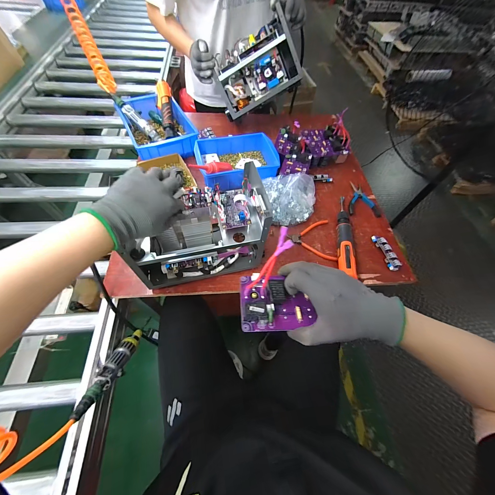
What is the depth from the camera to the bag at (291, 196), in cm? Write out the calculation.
Edges: (290, 174), (290, 226)
True size parallel to the image plane ≈ 15.1 cm
Size in the image = 226 - 174 = 52 px
Focal length ≈ 220 px
Depth = focal length * true size / size in the image = 220 * 15.1 / 52 = 63.9 cm
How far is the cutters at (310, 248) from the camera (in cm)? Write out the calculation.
Edges: (323, 220), (334, 261)
True size parallel to the image plane ≈ 12.3 cm
Size in the image = sqrt((334 - 323)^2 + (261 - 220)^2) = 42 px
Depth = focal length * true size / size in the image = 220 * 12.3 / 42 = 64.4 cm
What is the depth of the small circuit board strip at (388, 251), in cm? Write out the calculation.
Edges: (377, 235), (397, 270)
True size parallel to the image plane ≈ 11.4 cm
Size in the image = sqrt((397 - 377)^2 + (270 - 235)^2) = 40 px
Depth = focal length * true size / size in the image = 220 * 11.4 / 40 = 62.7 cm
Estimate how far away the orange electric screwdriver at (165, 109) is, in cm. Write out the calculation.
Edges: (161, 80), (170, 138)
True size parallel to the image plane ≈ 21.3 cm
Size in the image = sqrt((170 - 161)^2 + (138 - 80)^2) = 59 px
Depth = focal length * true size / size in the image = 220 * 21.3 / 59 = 79.4 cm
